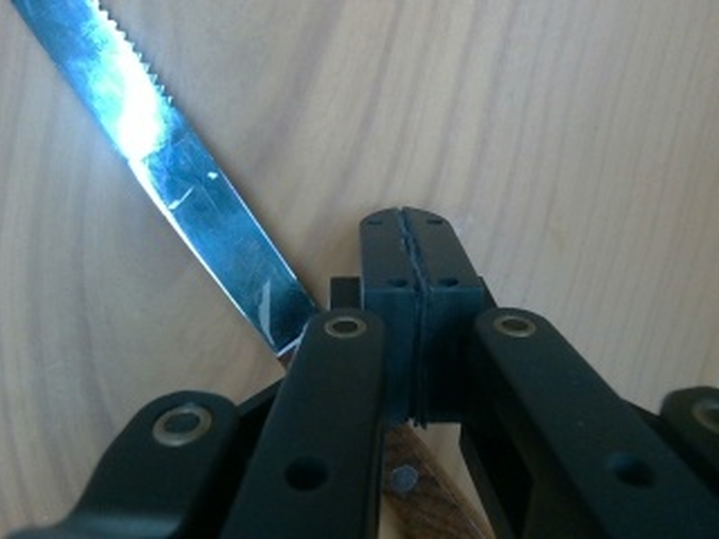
**Guess how far the point at (454, 93) is from the lens.
A) 11 cm B) 21 cm**
A) 11 cm

**What is the distance between the camera and the point at (472, 409)?
A) 36 cm B) 17 cm C) 8 cm D) 77 cm**
C) 8 cm

**Distance of the point at (228, 196) from the lens?
A) 6 cm B) 11 cm**
B) 11 cm

**How much distance lies between the point at (75, 37) and the point at (228, 196), point to point?
A) 4 cm B) 2 cm C) 1 cm D) 9 cm**
A) 4 cm

**how far away is the point at (75, 37) from the camera in this shot
A) 15 cm B) 22 cm C) 10 cm**
C) 10 cm

**Estimate depth: the point at (73, 448).
A) 11 cm B) 6 cm C) 19 cm D) 33 cm**
A) 11 cm

**Pick the nearer of the point at (502, 284) and the point at (344, 286).
A) the point at (502, 284) B) the point at (344, 286)**
B) the point at (344, 286)

**Now find how far the point at (502, 284) is from the point at (454, 93).
A) 9 cm B) 2 cm C) 4 cm D) 1 cm**
C) 4 cm

